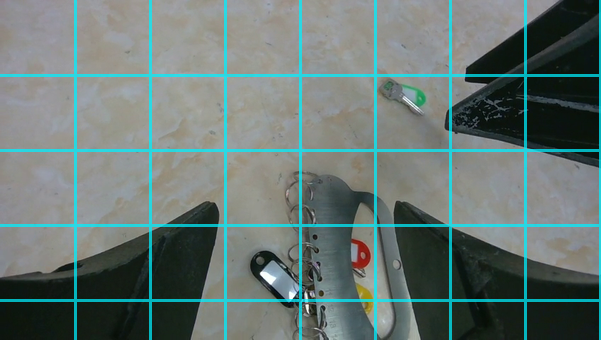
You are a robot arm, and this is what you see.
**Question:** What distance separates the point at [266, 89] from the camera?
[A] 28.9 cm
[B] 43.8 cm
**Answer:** [A]

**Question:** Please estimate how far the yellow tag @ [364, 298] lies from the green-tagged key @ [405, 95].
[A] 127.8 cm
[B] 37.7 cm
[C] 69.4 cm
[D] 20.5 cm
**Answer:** [D]

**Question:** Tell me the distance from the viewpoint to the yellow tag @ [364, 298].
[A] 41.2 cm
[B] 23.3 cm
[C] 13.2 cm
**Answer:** [B]

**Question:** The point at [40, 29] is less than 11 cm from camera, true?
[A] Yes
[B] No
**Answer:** [B]

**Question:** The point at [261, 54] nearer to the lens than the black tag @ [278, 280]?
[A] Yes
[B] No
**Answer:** [B]

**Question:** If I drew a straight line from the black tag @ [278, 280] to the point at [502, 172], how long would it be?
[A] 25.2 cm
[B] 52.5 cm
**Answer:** [A]

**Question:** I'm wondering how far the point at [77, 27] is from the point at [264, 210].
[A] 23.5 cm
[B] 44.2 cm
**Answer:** [A]

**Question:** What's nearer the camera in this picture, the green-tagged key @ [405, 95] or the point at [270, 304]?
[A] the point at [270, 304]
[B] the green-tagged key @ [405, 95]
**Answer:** [A]

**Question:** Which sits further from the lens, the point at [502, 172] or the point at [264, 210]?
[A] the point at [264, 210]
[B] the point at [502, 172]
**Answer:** [B]

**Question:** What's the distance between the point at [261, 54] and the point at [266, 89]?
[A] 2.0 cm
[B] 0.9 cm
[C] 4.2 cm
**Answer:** [C]

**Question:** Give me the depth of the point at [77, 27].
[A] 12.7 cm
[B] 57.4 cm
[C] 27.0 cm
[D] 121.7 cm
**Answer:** [C]

